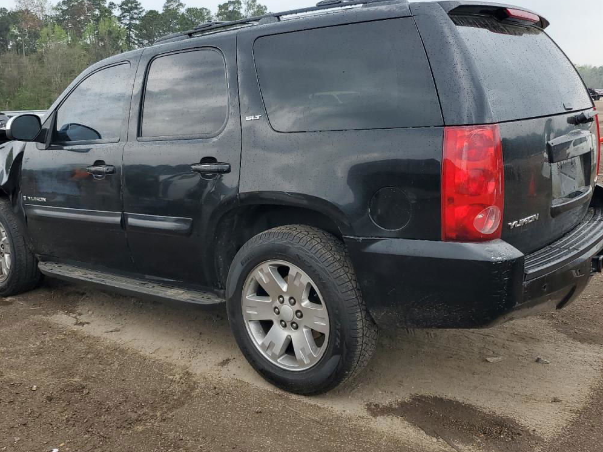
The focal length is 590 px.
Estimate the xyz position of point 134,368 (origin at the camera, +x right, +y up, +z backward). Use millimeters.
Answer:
(-969, -825, -3430)

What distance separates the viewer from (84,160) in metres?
3.89

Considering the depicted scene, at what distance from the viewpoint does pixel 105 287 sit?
3.87 meters

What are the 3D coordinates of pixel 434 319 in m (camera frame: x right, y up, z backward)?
(0.59, -0.41, -2.69)

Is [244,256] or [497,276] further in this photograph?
[244,256]

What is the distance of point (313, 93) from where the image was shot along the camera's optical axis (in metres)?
2.94

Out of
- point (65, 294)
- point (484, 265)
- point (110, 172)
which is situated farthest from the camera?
point (65, 294)

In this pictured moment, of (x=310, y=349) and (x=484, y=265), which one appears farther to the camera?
(x=310, y=349)

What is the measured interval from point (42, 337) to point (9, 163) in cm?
146

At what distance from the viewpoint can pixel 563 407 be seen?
2.99 meters

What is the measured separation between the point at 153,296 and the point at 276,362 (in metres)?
0.95

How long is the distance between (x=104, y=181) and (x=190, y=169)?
79cm

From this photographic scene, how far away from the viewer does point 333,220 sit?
2.82 metres

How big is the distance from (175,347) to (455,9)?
2513 millimetres

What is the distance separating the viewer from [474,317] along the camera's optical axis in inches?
103

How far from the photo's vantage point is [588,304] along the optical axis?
4390 millimetres

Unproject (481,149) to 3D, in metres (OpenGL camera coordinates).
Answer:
(0.74, 0.32, -2.50)

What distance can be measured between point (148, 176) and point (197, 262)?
60cm

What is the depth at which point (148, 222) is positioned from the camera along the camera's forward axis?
354 cm

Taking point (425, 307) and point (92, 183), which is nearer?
point (425, 307)

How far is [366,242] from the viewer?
8.91 ft

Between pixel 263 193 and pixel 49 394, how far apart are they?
1564mm

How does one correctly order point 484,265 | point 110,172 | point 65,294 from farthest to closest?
point 65,294
point 110,172
point 484,265
